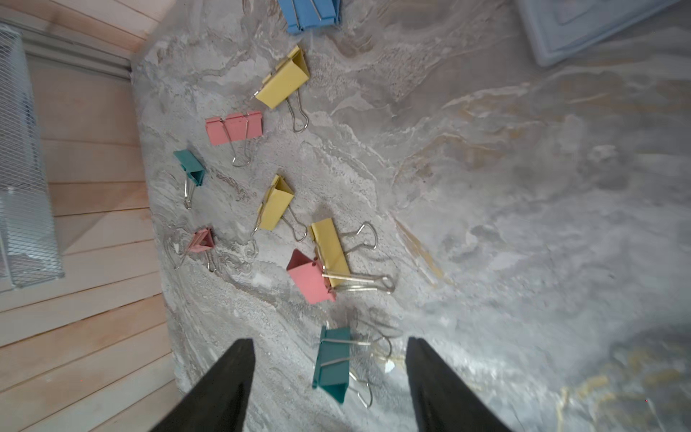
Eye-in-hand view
Query: Which horizontal and vertical shift centers the end effector on the blue clip @ (310,15) (cm)? Use a full sentence.
Result: The in-plane displacement between the gripper axis and the blue clip @ (310,15) amounts to 1.8 centimeters to the left and 13.1 centimeters up.
Query: The teal clip @ (330,364) is the target. How far do I shift sideways and vertically to align (cm)? Use a full sentence.
Result: The alignment correction needed for the teal clip @ (330,364) in the tool frame is 0.1 centimeters to the left and 8.3 centimeters down.
Query: Would a 30 centimeters advance of the TCP along its approach vector fall short of the blue clip @ (310,15)?
Result: Nope
